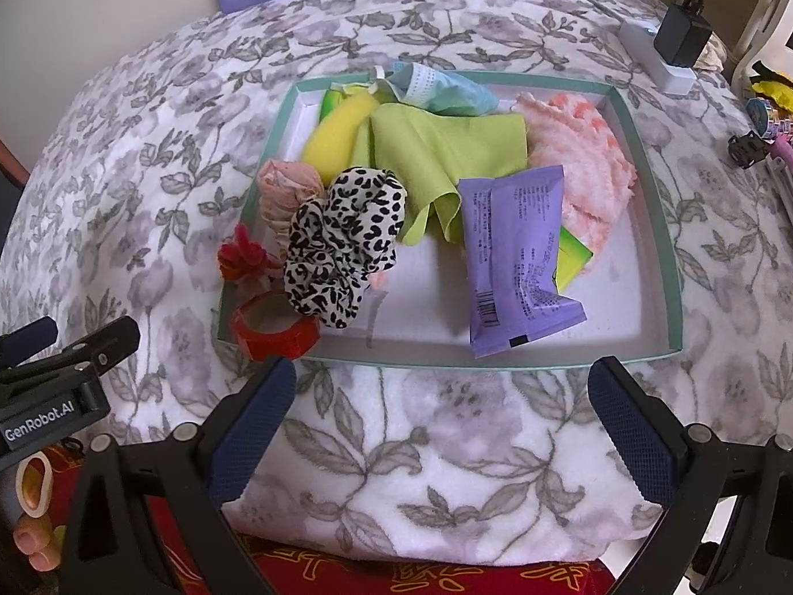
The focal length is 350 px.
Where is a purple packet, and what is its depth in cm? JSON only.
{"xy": [513, 251], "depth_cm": 17.4}
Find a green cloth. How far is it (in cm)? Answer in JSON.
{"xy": [450, 154], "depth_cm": 21.5}
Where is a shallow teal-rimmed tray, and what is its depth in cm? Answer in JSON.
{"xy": [645, 171], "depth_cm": 23.0}
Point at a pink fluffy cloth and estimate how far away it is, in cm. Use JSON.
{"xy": [588, 160], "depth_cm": 20.4}
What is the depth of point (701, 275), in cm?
22.3
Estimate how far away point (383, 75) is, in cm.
25.3
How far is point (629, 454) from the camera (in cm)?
7.4
